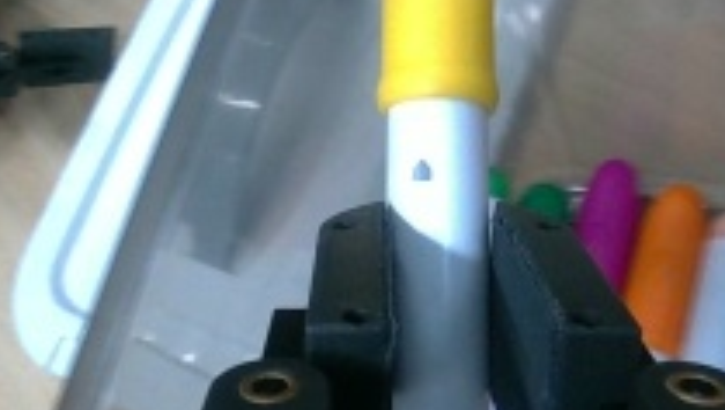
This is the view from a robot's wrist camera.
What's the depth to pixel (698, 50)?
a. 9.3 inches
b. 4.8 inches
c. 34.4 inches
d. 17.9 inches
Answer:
a
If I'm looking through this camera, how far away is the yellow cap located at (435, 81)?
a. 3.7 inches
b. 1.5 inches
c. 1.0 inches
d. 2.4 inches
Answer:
a
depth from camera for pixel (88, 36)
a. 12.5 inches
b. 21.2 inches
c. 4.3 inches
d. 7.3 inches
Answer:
a
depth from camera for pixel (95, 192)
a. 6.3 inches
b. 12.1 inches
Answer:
b
